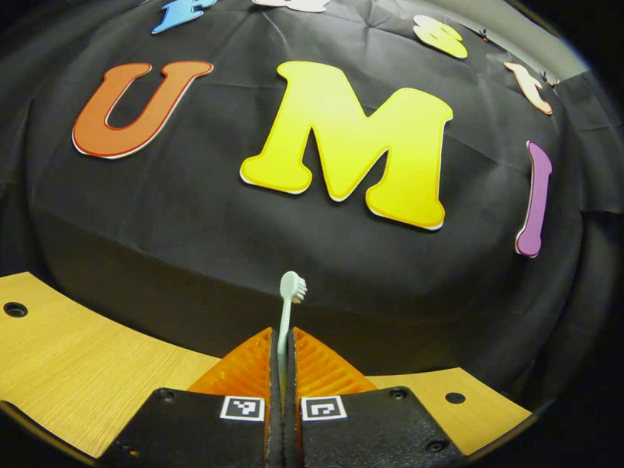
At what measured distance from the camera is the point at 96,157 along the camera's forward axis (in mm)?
315

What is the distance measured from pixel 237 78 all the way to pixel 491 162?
0.567m

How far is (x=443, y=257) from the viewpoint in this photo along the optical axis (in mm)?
399

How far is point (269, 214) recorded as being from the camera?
39.1 cm

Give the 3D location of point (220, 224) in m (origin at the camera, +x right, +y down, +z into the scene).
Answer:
(-0.151, -0.017, 0.386)

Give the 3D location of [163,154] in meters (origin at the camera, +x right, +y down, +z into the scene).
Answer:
(-0.263, -0.164, 0.360)

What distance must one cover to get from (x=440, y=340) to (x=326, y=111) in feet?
1.878

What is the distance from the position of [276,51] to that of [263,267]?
521 millimetres

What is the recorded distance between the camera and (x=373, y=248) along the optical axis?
38.9 centimetres

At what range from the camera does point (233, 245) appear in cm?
38.2

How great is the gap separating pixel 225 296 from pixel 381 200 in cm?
31.0

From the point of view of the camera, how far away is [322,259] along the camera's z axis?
15.09 inches

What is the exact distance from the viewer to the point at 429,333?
422mm

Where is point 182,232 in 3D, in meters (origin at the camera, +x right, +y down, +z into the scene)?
(-0.217, -0.002, 0.373)

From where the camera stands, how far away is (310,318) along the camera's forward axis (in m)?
0.383

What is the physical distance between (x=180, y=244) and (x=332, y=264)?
25.5cm

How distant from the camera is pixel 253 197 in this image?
39.6 cm

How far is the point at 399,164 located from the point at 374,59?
32.6 centimetres
